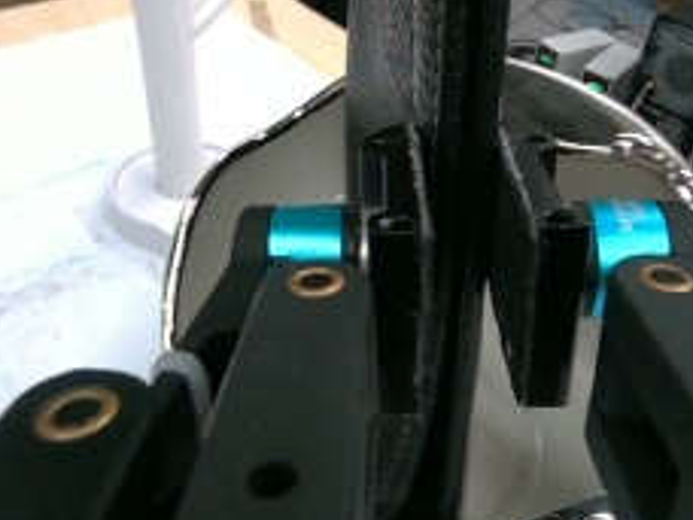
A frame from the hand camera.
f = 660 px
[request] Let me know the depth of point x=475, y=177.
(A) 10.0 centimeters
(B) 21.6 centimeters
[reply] A
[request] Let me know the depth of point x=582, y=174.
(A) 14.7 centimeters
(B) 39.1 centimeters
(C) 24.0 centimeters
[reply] A
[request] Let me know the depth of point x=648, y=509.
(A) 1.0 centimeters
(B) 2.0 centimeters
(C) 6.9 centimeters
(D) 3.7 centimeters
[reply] C
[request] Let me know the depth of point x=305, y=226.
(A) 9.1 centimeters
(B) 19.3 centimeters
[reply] A
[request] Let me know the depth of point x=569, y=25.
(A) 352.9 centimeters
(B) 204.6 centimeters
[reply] B
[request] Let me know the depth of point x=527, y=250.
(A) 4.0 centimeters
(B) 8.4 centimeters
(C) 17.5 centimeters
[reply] B
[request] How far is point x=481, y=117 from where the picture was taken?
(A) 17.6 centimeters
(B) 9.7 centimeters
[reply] B
